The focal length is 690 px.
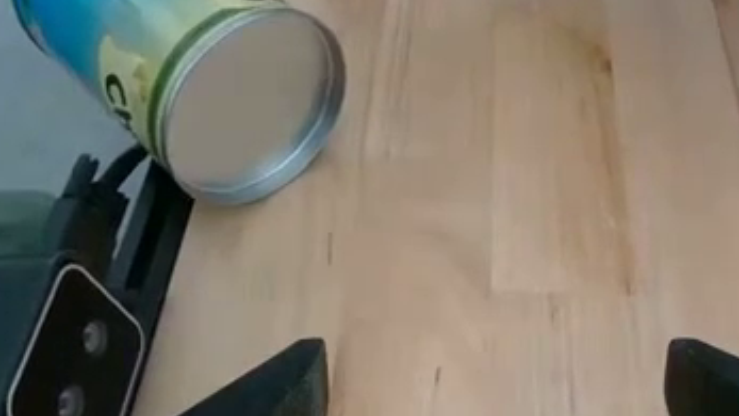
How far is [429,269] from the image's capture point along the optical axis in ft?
0.727

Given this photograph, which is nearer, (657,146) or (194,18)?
(194,18)

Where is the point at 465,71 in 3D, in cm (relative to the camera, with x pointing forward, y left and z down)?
(27.4, -3.9, -5.4)

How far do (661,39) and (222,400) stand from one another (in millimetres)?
253

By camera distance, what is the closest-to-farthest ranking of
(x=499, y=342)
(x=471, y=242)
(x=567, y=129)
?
(x=499, y=342), (x=471, y=242), (x=567, y=129)

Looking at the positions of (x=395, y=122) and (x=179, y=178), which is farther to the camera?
(x=395, y=122)

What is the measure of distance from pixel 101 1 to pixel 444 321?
14.3 centimetres

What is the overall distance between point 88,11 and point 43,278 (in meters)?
0.095

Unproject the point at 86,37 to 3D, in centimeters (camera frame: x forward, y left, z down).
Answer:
(22.7, 8.7, -5.2)

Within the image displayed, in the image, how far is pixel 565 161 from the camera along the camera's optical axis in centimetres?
24.2

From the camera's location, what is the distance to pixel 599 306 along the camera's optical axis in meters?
0.207

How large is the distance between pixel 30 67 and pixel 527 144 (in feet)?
5.076

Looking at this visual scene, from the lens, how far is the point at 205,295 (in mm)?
225

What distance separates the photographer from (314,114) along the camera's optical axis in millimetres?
247

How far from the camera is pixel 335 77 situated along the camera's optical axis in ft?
0.799

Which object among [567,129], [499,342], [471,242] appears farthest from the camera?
[567,129]

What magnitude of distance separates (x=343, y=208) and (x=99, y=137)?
1.290m

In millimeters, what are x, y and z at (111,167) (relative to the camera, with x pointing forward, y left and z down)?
(225, 79, -12)

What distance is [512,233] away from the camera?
227mm

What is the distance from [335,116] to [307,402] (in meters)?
0.173

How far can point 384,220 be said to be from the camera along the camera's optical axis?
23.5 cm

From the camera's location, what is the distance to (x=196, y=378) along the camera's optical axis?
0.208 meters

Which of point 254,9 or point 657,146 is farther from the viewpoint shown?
point 657,146
